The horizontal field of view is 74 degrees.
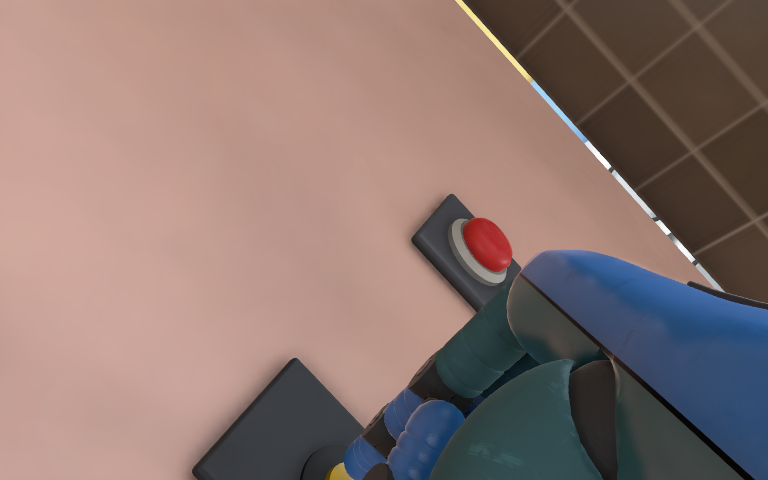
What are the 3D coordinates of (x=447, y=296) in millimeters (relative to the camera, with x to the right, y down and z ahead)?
(39, 35, 314)

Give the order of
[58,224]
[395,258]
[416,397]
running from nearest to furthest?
[416,397]
[58,224]
[395,258]

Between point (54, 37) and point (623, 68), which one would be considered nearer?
point (54, 37)

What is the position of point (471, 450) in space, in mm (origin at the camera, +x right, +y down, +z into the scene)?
(14, 35, 84)

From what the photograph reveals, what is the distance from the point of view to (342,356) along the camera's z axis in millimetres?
233

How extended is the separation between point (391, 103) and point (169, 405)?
0.31 m

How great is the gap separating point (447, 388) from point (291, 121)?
0.22m

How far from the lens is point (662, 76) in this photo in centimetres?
72.5

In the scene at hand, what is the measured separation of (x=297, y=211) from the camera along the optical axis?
26.9cm

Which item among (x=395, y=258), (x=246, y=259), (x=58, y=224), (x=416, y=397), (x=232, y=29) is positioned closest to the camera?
(x=416, y=397)

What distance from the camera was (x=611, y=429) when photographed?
74 millimetres

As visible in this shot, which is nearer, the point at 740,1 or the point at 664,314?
the point at 664,314

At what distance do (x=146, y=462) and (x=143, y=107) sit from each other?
6.35 inches

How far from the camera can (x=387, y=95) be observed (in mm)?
422

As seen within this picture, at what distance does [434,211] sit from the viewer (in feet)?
1.16

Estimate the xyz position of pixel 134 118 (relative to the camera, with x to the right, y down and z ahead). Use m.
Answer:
(-0.115, -0.056, 0.234)

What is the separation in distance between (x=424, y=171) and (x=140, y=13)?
210 mm

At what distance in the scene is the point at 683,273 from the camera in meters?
0.71

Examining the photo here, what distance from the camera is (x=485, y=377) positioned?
14.1 centimetres

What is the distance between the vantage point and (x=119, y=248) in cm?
19.3

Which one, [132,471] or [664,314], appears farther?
[132,471]

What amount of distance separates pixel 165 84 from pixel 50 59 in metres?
0.05

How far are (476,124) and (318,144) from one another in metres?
0.25
